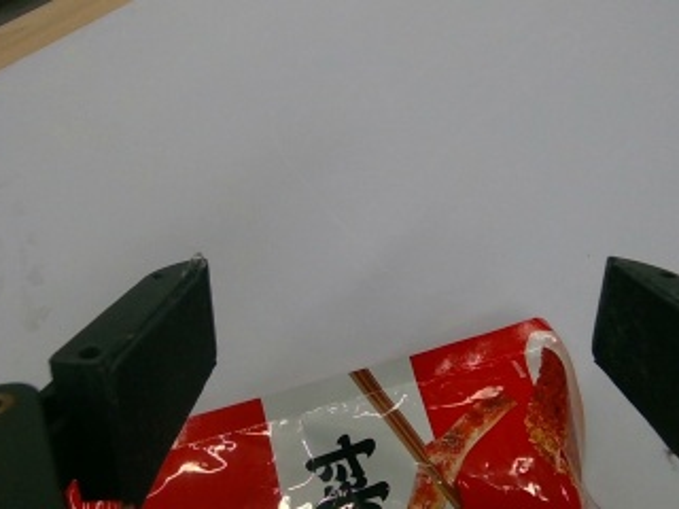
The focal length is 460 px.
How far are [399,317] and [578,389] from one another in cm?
7.3

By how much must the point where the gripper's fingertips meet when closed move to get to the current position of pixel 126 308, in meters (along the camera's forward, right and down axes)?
(-0.035, -0.049, 0.002)

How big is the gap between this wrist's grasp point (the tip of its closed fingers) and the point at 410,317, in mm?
86

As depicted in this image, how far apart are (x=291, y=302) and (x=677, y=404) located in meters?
0.151

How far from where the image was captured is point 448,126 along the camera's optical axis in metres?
0.245

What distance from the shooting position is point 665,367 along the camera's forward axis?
76mm

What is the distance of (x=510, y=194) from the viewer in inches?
8.69

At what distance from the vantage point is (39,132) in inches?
10.62

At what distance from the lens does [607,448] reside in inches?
6.41

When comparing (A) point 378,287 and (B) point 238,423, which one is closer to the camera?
(B) point 238,423

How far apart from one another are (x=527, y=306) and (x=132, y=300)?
16.1cm

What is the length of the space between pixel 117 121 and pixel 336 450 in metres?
0.220

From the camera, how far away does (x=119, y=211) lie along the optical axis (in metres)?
0.237

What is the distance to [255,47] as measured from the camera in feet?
0.954

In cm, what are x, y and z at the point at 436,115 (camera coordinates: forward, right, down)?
(25.0, 5.3, -7.6)

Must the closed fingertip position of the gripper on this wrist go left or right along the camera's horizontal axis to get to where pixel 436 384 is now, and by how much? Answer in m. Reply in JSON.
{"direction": "right", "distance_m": 0.021}

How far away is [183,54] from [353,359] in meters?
0.226

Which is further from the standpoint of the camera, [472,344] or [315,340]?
[315,340]

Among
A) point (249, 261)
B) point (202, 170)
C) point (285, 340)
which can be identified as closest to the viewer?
point (285, 340)

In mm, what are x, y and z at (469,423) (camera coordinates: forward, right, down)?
(153, 44, 57)

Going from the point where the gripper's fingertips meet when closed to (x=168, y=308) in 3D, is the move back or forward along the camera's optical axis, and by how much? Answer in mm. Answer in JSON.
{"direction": "back", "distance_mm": 34}

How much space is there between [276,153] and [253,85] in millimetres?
56

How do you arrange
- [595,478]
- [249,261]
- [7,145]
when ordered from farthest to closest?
1. [7,145]
2. [249,261]
3. [595,478]

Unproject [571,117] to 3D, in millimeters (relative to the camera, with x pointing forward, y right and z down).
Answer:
(241, 124, -73)

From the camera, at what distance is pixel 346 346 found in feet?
0.628

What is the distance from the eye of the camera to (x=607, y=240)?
0.668 ft

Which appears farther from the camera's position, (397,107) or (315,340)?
(397,107)
